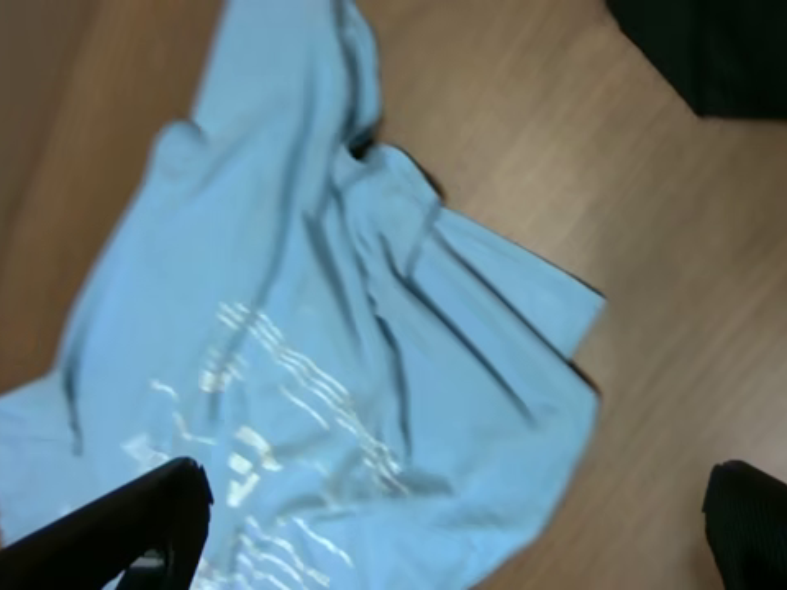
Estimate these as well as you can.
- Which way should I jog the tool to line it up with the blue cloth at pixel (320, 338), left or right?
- Left.
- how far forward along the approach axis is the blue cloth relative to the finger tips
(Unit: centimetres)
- 30 centimetres.
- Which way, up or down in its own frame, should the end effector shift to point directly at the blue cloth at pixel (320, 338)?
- Down.
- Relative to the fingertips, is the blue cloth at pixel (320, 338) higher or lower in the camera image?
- Higher.
